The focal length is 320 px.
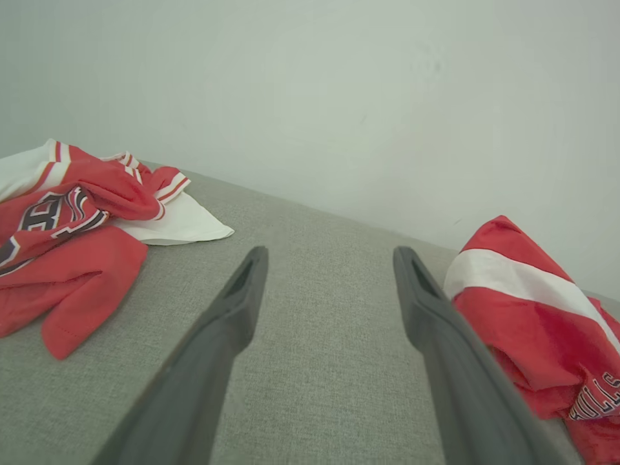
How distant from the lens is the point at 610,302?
0.538m

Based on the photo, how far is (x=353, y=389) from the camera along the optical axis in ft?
0.744

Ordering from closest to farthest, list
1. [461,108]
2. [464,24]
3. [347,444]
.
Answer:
[347,444] < [464,24] < [461,108]

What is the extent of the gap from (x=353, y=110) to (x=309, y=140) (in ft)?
0.303

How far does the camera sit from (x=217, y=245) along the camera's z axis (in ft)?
1.029

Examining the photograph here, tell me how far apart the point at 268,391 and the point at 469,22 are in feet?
1.836

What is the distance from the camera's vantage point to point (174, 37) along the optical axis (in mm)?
490

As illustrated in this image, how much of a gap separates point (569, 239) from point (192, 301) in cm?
74.8

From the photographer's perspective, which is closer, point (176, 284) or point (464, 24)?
point (176, 284)

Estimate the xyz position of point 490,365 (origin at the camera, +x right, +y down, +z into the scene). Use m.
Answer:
(0.036, 0.027, 0.062)

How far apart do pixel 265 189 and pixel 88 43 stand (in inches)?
14.24

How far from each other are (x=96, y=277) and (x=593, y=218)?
32.48 inches

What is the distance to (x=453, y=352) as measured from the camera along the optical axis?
6.5 cm

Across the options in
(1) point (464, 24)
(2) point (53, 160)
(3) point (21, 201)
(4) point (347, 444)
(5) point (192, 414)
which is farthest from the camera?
(1) point (464, 24)

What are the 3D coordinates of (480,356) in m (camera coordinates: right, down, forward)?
(0.035, 0.025, 0.064)

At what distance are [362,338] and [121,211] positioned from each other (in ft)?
0.732

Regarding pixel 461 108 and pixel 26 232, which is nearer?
pixel 26 232

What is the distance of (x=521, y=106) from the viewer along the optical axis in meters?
0.511

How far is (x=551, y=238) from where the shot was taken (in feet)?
2.085

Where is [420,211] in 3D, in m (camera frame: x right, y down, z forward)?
(0.220, -0.041, 0.617)

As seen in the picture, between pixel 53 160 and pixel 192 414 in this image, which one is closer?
pixel 192 414

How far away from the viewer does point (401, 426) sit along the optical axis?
21.5 centimetres

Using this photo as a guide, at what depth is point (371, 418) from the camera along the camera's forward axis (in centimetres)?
21.4
